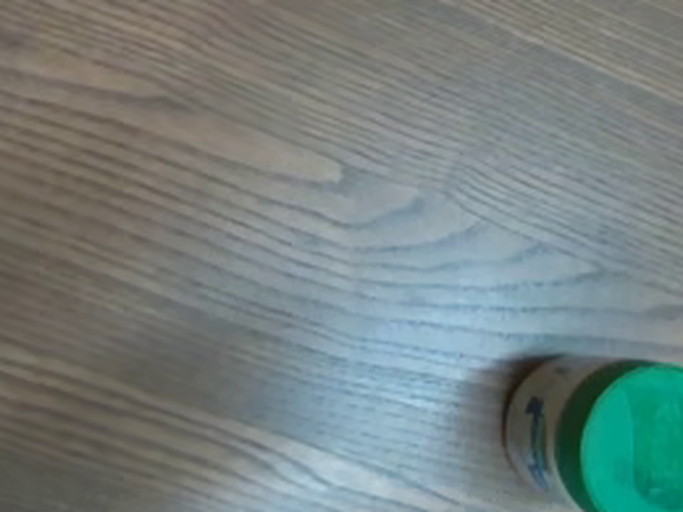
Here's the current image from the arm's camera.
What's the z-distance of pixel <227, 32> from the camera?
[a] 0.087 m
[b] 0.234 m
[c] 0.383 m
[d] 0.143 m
[c] 0.383 m
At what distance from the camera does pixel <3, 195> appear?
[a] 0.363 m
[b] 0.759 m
[a] 0.363 m
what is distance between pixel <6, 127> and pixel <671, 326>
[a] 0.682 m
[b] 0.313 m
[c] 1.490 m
[b] 0.313 m
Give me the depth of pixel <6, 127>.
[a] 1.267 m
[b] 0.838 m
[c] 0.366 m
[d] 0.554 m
[c] 0.366 m
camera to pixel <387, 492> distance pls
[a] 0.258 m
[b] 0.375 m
[b] 0.375 m
